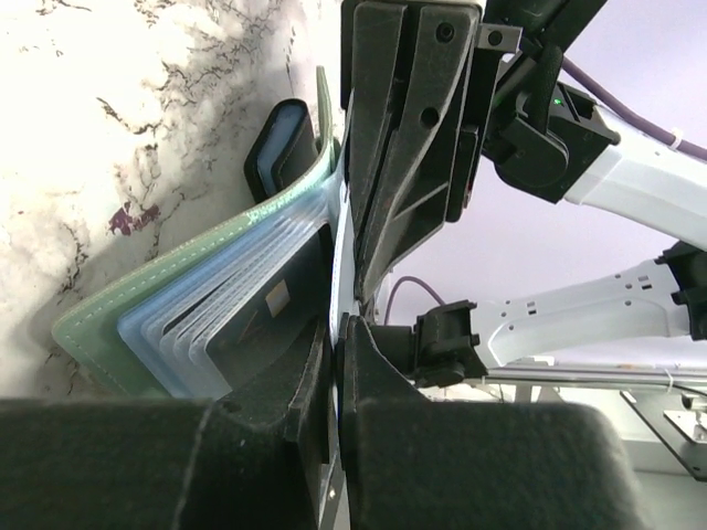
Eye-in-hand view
farther target (pixel (387, 367), pixel (451, 297)) ... pixel (451, 297)
pixel (387, 229) depth (from camera) ... 19 cm
pixel (220, 293) camera range ... 13 cm
